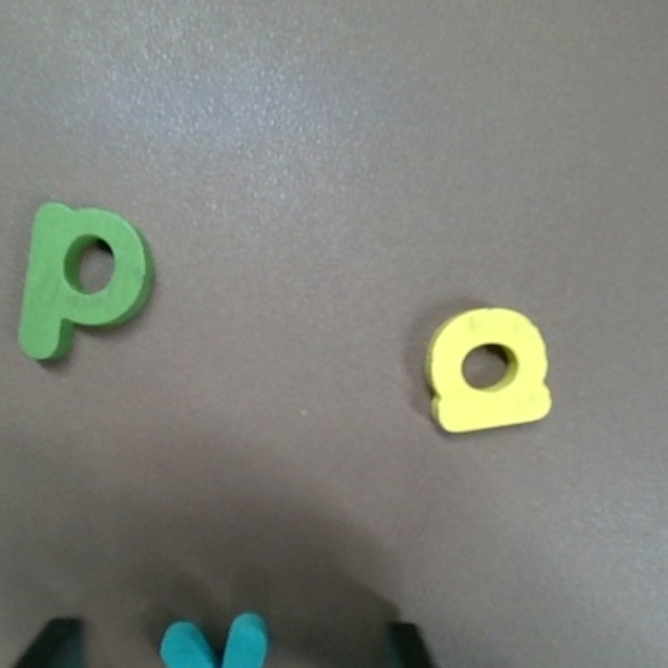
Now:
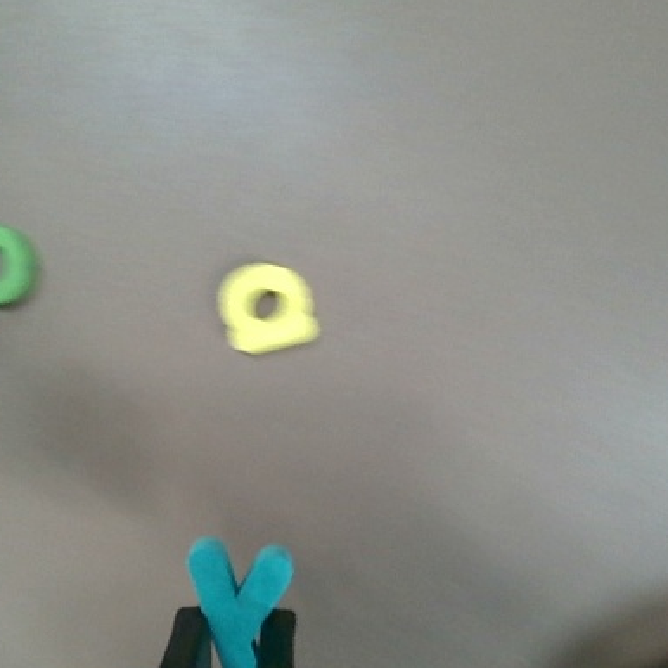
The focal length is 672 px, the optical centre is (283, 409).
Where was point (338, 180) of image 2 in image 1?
[600, 200]
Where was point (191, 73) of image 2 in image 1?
[413, 32]
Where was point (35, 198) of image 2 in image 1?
[168, 181]
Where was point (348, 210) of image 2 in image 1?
[610, 242]
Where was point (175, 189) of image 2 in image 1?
[371, 189]
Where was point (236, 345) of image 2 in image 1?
[432, 417]
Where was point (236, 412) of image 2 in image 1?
[417, 513]
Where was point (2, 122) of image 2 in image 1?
[137, 70]
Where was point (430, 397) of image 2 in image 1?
out of view
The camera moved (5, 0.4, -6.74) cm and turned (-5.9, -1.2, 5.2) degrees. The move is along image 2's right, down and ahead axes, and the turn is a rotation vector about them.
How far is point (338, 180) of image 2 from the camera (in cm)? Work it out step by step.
Match in image 1: (600, 200)
Lens distortion: small
Without the rotation = (600, 200) rotated by (5.9, 1.2, -5.2) degrees = (606, 88)
Disparity in x = 606 - 338 = 268 px
Pixels from centre = 606 - 283 = 323 px
Depth = (focal length · move right - pixels from centre · move ahead) / disparity = (672 · 5 - 323 · (-6.74)) / 268 = (3360 - (-2177.02)) / 268 = 5537.02 / 268 = 20.7 cm
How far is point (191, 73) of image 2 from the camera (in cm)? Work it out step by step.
Match in image 1: (413, 32)
Lens distortion: small
Without the rotation = (413, 32) rotated by (5.9, 1.2, -5.2) degrees = (396, -79)
Disparity in x = 396 - 191 = 205 px
Pixels from centre = 396 - 283 = 113 px
Depth = (focal length · move right - pixels from centre · move ahead) / disparity = (672 · 5 - 113 · (-6.74)) / 205 = (3360 - (-761.62)) / 205 = 4121.62 / 205 = 20.1 cm
